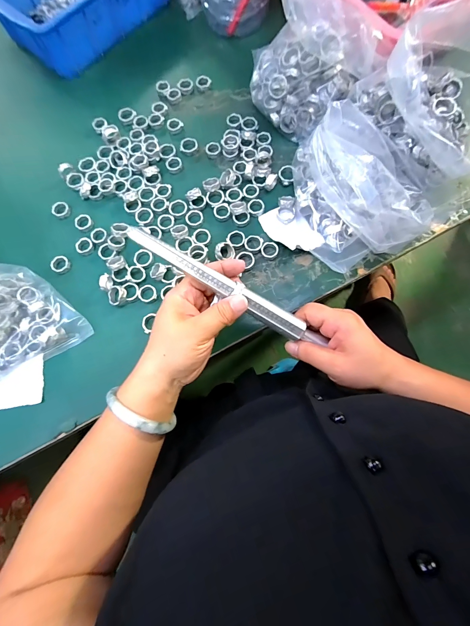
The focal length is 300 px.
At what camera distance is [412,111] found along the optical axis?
0.308 m

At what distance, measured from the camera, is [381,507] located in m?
0.157

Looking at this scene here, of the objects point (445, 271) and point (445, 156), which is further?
point (445, 271)

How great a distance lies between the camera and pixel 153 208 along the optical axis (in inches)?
14.79

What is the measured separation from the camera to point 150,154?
0.392 m

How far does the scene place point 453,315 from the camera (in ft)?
3.497

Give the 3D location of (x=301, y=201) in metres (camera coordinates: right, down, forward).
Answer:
(0.079, -0.133, 0.351)

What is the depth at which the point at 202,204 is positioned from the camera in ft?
1.227

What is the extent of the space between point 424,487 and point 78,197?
1.511ft

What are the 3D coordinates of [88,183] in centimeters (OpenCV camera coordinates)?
(-18.8, -16.7, 37.9)

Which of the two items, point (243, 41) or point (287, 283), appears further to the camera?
point (243, 41)

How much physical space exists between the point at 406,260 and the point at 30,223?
1.151 metres

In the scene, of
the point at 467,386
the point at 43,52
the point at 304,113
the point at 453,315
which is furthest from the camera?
the point at 453,315

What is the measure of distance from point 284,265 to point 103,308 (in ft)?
0.715

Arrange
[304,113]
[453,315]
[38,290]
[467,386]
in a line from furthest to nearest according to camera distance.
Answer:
[453,315], [304,113], [38,290], [467,386]

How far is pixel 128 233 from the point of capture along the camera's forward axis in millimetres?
365

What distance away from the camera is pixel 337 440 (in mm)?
196

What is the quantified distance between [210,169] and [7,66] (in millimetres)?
397

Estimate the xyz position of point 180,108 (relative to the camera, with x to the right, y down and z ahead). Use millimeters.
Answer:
(-79, -295, 424)

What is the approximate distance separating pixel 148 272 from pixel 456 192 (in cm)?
39.2

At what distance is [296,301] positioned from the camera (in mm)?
341

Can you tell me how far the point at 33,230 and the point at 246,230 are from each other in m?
0.271

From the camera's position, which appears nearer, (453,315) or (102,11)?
(102,11)
